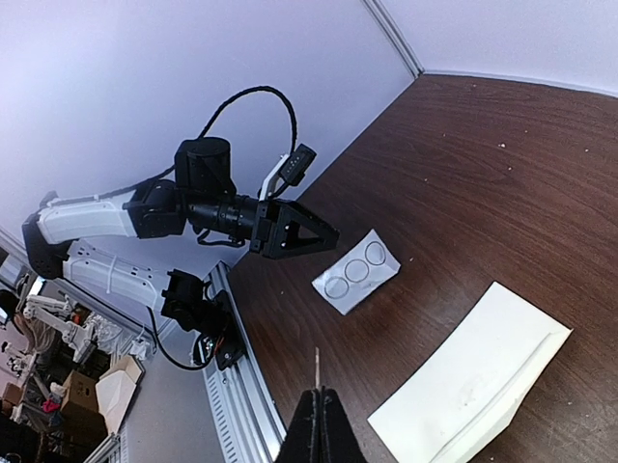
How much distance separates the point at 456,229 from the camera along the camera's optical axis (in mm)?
422

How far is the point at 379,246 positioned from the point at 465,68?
511 millimetres

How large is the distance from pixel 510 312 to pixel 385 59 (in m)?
0.70

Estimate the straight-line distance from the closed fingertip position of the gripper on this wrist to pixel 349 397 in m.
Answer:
0.32

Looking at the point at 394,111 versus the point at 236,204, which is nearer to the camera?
the point at 236,204

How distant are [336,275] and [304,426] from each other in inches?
14.30

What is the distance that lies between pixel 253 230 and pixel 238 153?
36.2cm

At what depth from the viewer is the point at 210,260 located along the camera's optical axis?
0.78 metres

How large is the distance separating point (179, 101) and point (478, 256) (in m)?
0.62

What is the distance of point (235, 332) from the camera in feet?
1.90

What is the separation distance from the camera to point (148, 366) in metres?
0.73

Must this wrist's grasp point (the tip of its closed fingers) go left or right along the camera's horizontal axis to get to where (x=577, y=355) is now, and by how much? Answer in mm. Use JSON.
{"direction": "right", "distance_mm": 255}

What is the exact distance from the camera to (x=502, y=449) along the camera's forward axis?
22.5 cm

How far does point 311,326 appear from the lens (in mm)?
486

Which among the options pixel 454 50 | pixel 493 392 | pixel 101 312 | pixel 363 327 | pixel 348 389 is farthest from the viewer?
pixel 101 312

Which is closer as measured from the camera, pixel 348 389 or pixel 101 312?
pixel 348 389

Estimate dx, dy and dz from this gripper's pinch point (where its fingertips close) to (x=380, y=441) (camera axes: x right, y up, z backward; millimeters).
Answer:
(74, -182, -216)

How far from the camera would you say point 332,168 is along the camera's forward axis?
0.73 meters

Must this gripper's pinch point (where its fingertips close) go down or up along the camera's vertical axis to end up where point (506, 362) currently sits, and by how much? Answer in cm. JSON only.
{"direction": "down", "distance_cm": 8.2}

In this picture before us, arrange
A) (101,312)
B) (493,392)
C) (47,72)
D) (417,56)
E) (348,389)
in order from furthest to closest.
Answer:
(417,56) → (101,312) → (47,72) → (348,389) → (493,392)

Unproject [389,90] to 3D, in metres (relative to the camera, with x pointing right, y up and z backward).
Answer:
(0.202, 0.370, -0.801)

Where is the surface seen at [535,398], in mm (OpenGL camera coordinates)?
(213, -163, -235)

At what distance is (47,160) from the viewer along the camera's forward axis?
52.1 cm

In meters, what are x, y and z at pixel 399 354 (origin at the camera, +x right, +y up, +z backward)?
(0.103, -0.151, -0.367)

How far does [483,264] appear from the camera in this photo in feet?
1.19

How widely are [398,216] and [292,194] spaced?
1.030ft

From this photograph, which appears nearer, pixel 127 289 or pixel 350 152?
pixel 127 289
